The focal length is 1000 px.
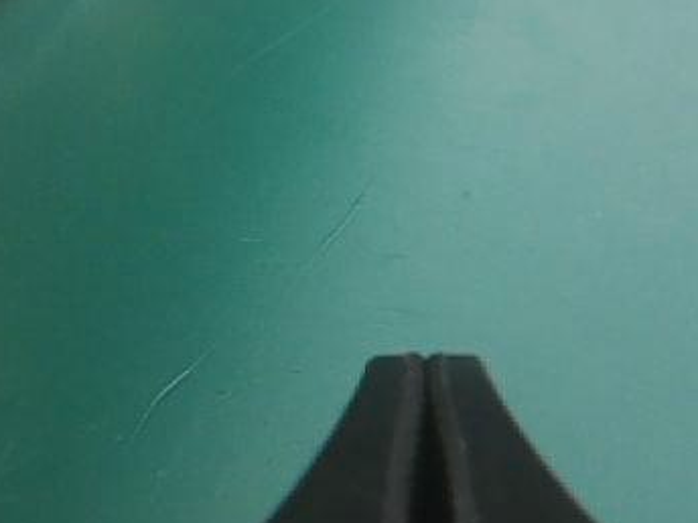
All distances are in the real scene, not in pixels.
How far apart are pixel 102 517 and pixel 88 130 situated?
0.145m

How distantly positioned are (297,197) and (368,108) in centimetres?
5.3

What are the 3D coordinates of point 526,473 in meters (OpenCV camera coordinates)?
(0.016, 0.019, 0.091)

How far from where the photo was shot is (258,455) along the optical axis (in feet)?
0.860

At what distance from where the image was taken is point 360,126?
0.354m

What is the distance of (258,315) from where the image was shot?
11.52 inches

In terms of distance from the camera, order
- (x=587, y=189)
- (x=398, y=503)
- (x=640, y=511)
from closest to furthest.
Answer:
(x=398, y=503) → (x=640, y=511) → (x=587, y=189)

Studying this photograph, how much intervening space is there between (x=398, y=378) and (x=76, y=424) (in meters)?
0.173

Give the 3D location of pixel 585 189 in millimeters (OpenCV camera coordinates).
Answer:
(80, -24, 337)

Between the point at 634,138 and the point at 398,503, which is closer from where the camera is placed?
the point at 398,503

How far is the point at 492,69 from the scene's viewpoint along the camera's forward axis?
1.249ft

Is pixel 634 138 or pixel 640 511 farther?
pixel 634 138

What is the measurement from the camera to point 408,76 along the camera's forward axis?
37.6 cm

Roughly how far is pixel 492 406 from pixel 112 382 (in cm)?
18.8

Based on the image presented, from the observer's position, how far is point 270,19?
39.6 cm

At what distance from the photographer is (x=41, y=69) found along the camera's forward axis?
0.366m

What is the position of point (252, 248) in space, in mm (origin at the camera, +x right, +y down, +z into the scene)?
(-29, -4, 310)

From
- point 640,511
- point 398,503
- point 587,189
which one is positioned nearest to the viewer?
point 398,503

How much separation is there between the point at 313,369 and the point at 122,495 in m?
0.059

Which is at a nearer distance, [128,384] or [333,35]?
[128,384]

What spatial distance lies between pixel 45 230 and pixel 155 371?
0.216 feet

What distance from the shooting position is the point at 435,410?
0.103 m

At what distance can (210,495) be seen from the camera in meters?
0.254
